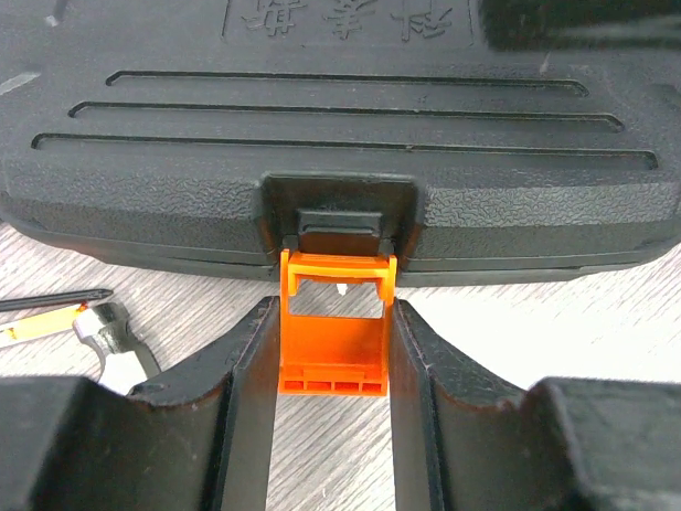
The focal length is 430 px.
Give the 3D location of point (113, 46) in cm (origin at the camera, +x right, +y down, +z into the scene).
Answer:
(-7.1, -6.6, 13.4)

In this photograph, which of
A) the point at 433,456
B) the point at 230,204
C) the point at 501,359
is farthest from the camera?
the point at 501,359

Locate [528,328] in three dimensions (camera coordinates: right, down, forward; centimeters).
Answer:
(8.7, 3.4, 20.1)

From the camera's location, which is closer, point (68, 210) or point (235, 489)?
point (235, 489)

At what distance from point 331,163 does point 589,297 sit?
0.154 meters

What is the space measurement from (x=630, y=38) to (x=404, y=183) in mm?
58

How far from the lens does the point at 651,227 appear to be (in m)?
0.124

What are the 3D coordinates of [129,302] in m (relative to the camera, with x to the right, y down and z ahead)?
(-0.100, 0.022, 0.202)

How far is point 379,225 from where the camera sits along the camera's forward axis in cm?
12.8

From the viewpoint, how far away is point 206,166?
11.6 centimetres

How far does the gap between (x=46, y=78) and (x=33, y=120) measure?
0.66 inches

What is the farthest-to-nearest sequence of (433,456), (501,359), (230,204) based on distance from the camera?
(501,359)
(230,204)
(433,456)

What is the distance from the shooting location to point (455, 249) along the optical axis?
12.8 centimetres

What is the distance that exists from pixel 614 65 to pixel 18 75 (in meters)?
0.183

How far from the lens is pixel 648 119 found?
0.125 m

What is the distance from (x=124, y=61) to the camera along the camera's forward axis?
0.131m

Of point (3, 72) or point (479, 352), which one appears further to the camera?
point (479, 352)

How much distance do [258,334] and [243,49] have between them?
0.289 feet

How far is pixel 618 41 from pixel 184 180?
98 mm

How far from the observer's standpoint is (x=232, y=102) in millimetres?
125

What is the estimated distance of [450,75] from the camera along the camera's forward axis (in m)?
0.129

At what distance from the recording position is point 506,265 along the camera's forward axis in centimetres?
13.6

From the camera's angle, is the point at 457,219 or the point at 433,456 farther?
the point at 457,219
